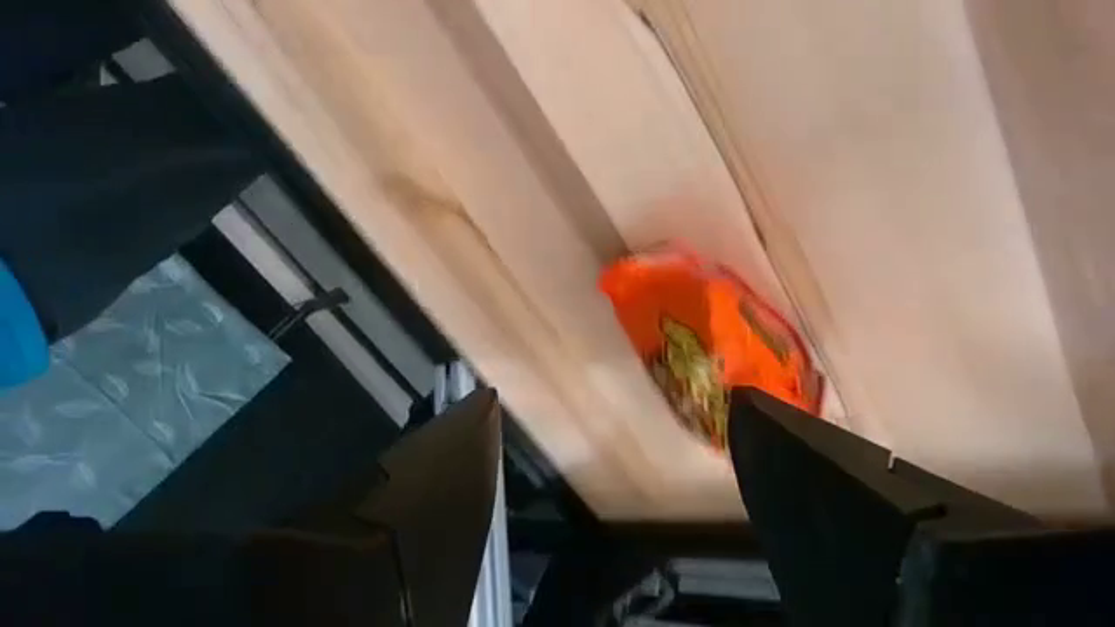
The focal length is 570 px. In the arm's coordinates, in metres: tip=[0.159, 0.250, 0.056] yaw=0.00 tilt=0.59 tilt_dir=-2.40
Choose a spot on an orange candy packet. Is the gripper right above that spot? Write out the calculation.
Orange candy packet: at (715, 340)
Going straight down, the gripper lands at: (699, 267)
Offset right in the picture ≈ 0.009 m
Offset up in the picture ≈ -0.013 m
Picture right, in the arm's axes = (cos(yaw), sin(yaw)) = (cos(0.00), sin(0.00)) = (1.000, 0.000)
Picture up, in the arm's axes = (-sin(yaw), cos(yaw)) = (0.000, 1.000)
Move = offset right × picture right + offset up × picture up = 0.009 × (1.000, 0.000) + (-0.013) × (0.000, 1.000) = (0.009, -0.013) m
New position = tip + move = (0.159, 0.250) + (0.009, -0.013) = (0.168, 0.237) m
Distance to move = √(0.009² + (-0.013)²) = 0.016 m
Lined up (within 0.02 m)? 0.016 < 0.02, so yes
